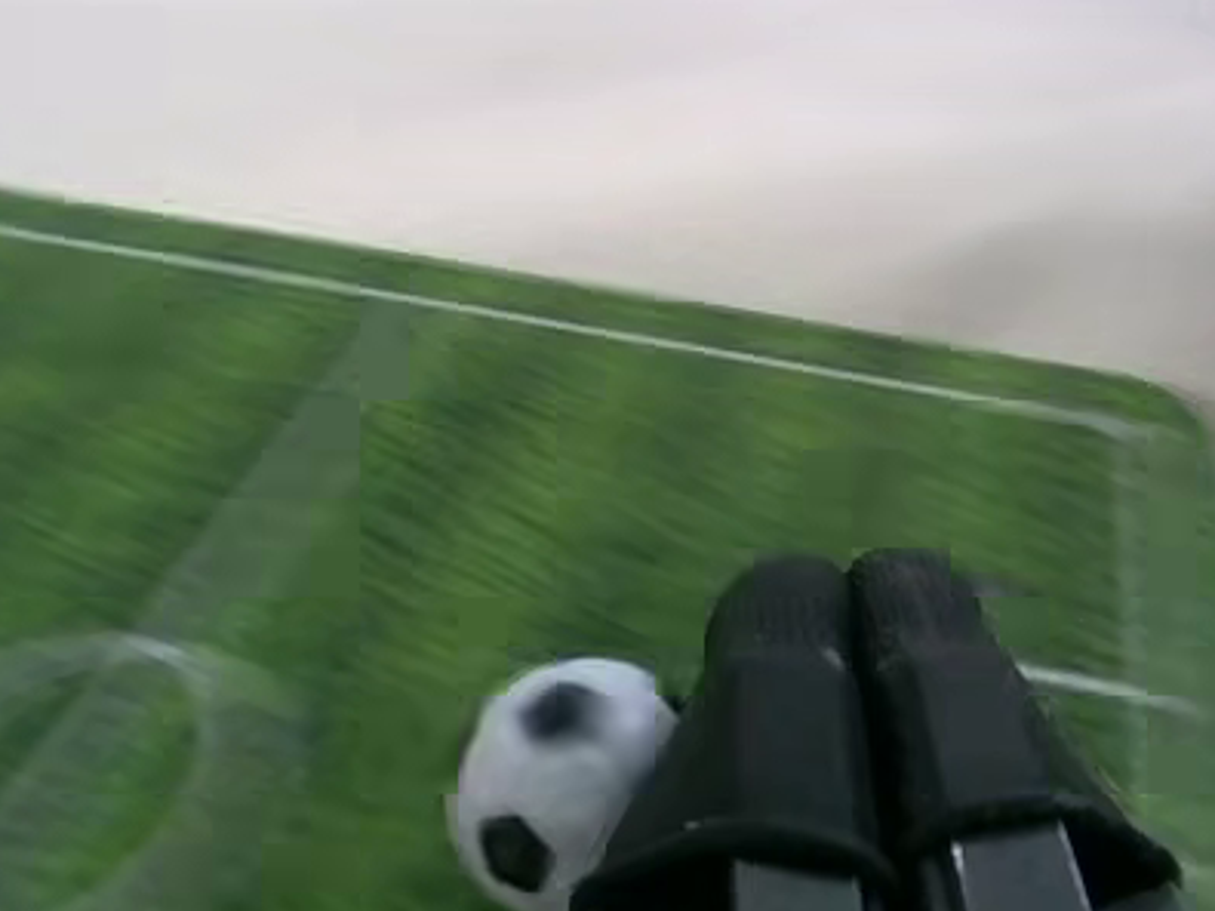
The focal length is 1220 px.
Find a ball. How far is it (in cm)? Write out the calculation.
Pixel: (564, 746)
Edges: (483, 888), (609, 662)
Size in pixels = sqrt((609 - 483)^2 + (888 - 662)^2) = 259 px
True size ≈ 2.2 cm
Distance = focal length * true size / size in pixels = 1220 * 2.2 / 259 = 10.4 cm
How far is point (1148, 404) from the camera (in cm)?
18.3
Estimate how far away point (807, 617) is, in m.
0.083
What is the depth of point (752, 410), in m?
0.179
